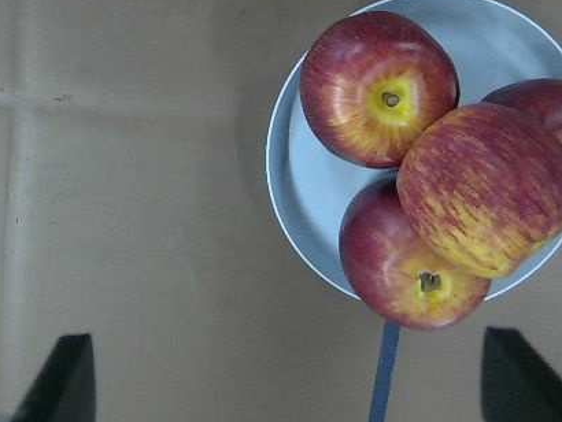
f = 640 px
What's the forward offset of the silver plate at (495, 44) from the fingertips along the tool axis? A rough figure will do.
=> 20 cm.
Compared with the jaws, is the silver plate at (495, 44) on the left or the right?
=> Right.
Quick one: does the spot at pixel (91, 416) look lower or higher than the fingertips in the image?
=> Lower.
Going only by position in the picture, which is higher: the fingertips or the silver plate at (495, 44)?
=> The silver plate at (495, 44).
